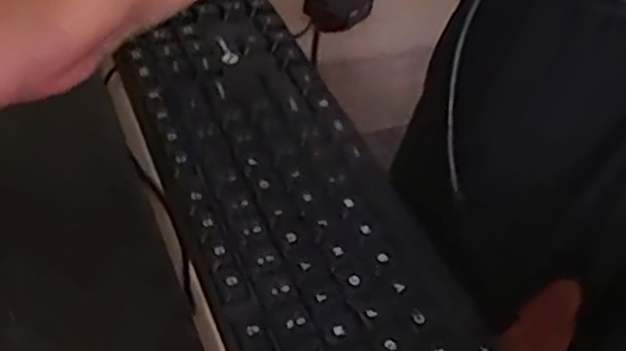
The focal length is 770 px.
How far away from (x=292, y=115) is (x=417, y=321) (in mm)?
153

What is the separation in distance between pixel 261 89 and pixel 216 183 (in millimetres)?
90

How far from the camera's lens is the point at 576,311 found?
0.68 m

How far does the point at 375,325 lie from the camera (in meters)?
0.35

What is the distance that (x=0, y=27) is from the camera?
300 mm

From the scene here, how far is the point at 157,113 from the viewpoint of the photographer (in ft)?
1.42

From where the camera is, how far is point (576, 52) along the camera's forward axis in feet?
1.73

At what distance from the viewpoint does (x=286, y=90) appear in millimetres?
471

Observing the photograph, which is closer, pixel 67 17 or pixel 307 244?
pixel 67 17

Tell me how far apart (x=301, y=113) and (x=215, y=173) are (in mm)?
75

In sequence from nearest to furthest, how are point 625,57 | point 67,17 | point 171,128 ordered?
point 67,17 → point 171,128 → point 625,57

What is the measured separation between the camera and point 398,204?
1.331ft

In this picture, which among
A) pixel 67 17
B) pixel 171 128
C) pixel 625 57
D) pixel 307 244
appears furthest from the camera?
pixel 625 57

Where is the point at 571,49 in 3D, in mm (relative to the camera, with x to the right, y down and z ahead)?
(167, -82, 526)

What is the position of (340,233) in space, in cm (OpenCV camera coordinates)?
(1.3, 2.9, 38.9)

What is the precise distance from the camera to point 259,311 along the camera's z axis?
0.35m

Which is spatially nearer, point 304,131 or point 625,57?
point 304,131

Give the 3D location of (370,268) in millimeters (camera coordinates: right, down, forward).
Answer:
(26, 45, 374)

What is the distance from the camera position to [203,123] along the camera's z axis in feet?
1.42

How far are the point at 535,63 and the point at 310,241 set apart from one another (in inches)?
9.16

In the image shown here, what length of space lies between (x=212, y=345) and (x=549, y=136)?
0.997 ft

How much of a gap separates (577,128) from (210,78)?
0.815ft
